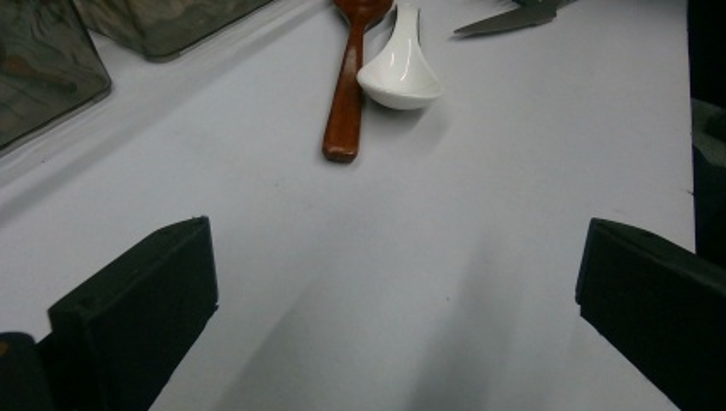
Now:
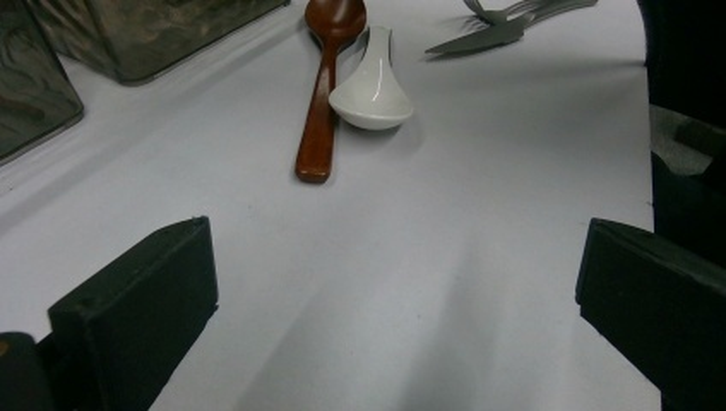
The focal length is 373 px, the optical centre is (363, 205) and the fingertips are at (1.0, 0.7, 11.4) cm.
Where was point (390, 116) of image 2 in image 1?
[420, 95]
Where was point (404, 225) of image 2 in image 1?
[433, 207]
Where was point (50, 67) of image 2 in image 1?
[80, 42]
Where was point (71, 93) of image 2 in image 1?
[99, 68]
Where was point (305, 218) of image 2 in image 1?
[332, 197]
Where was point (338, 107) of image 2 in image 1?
[366, 84]
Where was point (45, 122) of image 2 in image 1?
[75, 96]
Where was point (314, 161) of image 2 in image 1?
[341, 140]
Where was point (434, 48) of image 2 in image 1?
[464, 28]
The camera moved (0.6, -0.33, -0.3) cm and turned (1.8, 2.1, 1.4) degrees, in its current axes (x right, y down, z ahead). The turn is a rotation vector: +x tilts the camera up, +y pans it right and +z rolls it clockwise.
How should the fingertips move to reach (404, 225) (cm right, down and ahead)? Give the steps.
In image 1: (433, 207)
Lens distortion: small
Corrected for the turn = (433, 207) rotated by (-1.8, -2.1, -1.4) degrees = (419, 217)
Parallax in x = 419 − 404 = 15 px
Pixels from centre = 419 − 363 = 56 px
Depth = (focal length × move right − pixels from centre × move ahead) ÷ parallax = (373 × 0.6 − 56 × (-0.3)) ÷ 15 = (223.8 − (-16.8)) ÷ 15 = 240.6 ÷ 15 = 16.0 cm
Right of the camera = (x − centre x) × depth ÷ focal length = (404 − 363) × 16.0 ÷ 373 = 1.8 cm
Down from the camera = (y − centre y) × depth ÷ focal length = (225 − 205) × 16.0 ÷ 373 = 0.9 cm
From the fingertips = (right, down, depth) − fingertips = (1.8, 0.9, 16.0) − (1.0, 0.7, 11.4) = (0.8, 0.2, 4.6) cm
If I closed now, would that point be between the fingertips? no
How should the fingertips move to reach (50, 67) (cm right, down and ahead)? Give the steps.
In image 1: (80, 42)
Lens distortion: small
Corrected for the turn = (80, 42) rotated by (-1.8, -2.1, -1.4) degrees = (58, 58)
Parallax in y = 58 − 67 = -9 px, too small to triangulate
Depth ≈ 15.6 cm
Right of the camera ≈ -13.2 cm
Down from the camera ≈ -5.9 cm
From the fingertips = (right, down, depth) − fingertips = (-13.2, -5.9, 15.6) − (1.0, 0.7, 11.4) = (-14.2, -6.6, 4.2) cm
If I closed now, would that point be between the fingertips? no
